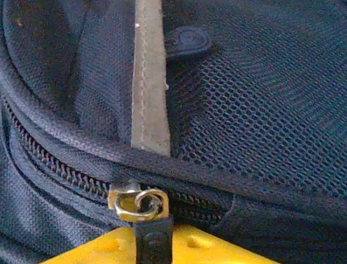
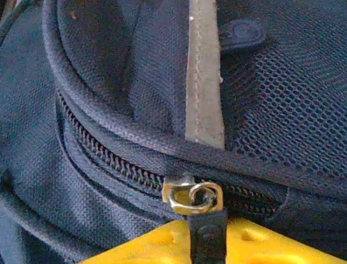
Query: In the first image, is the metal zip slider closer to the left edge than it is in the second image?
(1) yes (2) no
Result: 1
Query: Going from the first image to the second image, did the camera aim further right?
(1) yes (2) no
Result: 2
